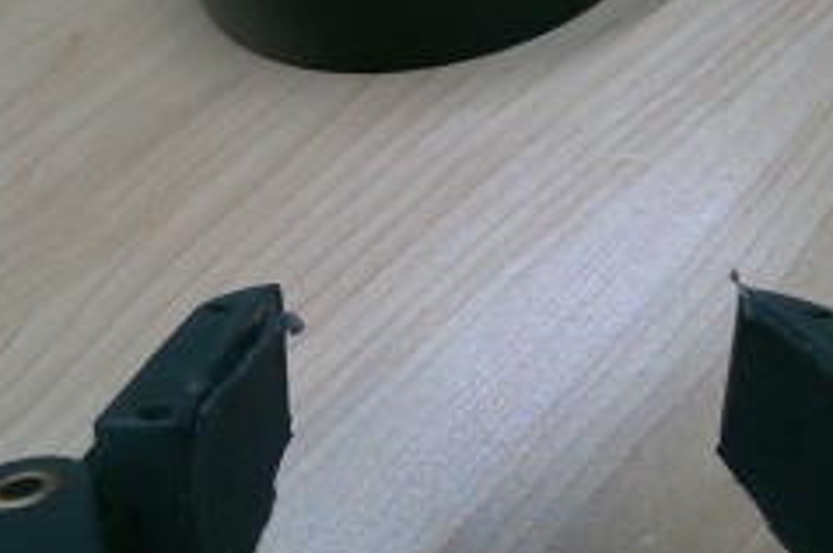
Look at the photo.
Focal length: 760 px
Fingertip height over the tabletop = 0.028 m
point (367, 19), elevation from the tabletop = 0.015 m
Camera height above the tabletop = 0.126 m
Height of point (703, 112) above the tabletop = 0.000 m
